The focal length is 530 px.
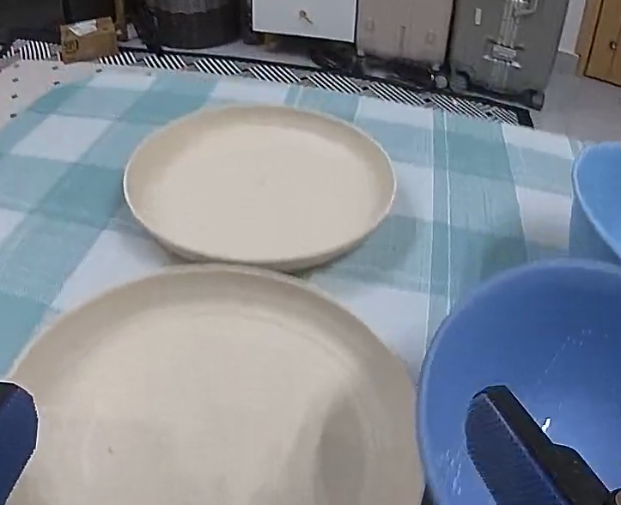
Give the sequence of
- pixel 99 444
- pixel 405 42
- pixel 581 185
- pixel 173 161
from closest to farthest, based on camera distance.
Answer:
pixel 99 444 → pixel 581 185 → pixel 173 161 → pixel 405 42

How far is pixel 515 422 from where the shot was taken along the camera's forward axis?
9.8 centimetres

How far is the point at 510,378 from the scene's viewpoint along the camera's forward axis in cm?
27.9

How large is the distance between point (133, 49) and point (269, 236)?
1964 millimetres

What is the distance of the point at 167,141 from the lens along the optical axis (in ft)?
1.550

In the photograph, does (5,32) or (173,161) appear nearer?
(173,161)

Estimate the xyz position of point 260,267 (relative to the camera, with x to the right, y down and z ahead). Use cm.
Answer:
(-3.5, 1.1, 37.0)

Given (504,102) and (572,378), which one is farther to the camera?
(504,102)

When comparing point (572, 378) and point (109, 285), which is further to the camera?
point (109, 285)

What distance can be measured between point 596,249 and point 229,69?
1.800 meters

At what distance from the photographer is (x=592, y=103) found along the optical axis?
1.970 metres

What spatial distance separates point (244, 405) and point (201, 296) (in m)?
0.078

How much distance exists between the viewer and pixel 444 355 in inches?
9.36

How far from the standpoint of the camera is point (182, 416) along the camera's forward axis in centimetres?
29.0

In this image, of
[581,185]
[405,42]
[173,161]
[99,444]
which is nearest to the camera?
[99,444]

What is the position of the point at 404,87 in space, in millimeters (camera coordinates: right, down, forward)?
(354, -603, 1860)

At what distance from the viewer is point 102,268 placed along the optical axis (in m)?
0.393

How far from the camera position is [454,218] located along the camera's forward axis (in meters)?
0.450

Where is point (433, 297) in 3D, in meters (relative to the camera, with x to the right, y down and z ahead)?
(0.091, 0.033, 0.382)

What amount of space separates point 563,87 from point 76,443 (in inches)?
92.01

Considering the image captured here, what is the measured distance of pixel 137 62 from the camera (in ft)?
6.348

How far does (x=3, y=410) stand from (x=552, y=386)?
288mm
